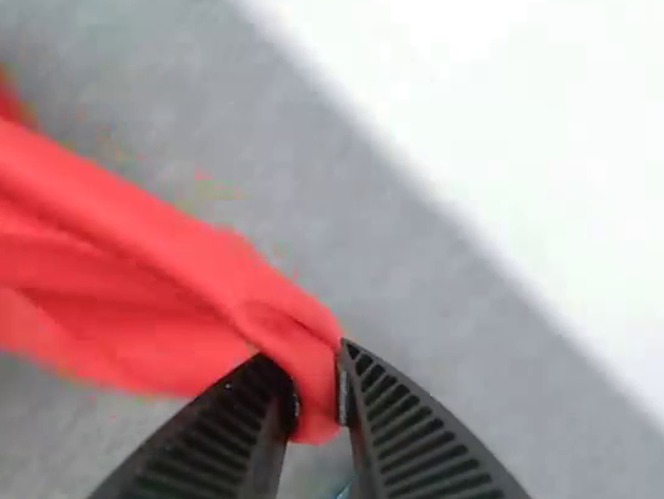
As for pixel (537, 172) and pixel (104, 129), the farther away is pixel (537, 172).
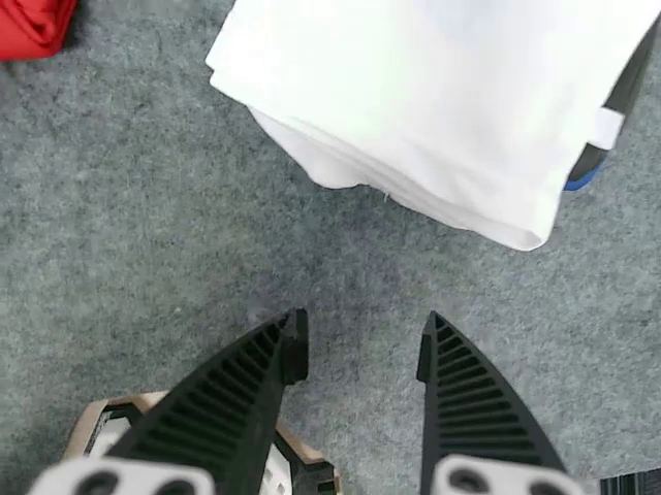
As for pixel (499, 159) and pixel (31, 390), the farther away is pixel (31, 390).
